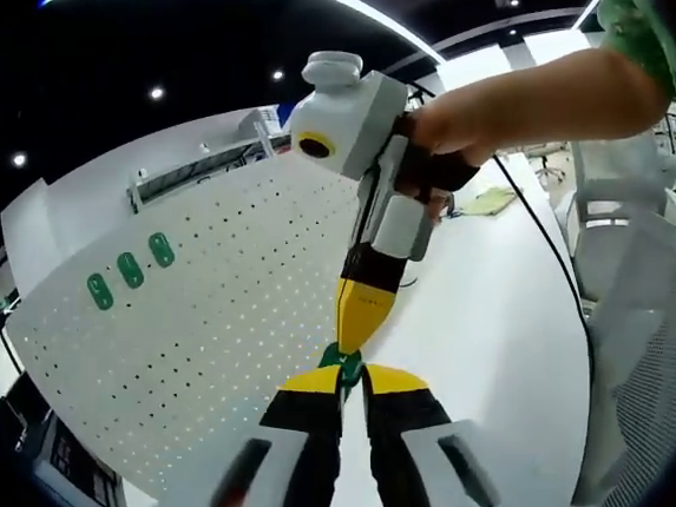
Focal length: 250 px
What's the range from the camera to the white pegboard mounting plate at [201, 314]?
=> 29.0 cm
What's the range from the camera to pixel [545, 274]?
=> 34.5 cm
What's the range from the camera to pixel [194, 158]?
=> 193.2 cm
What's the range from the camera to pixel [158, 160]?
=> 212.8 cm
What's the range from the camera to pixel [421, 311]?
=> 45.6 cm
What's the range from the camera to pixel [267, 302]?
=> 36.4 cm
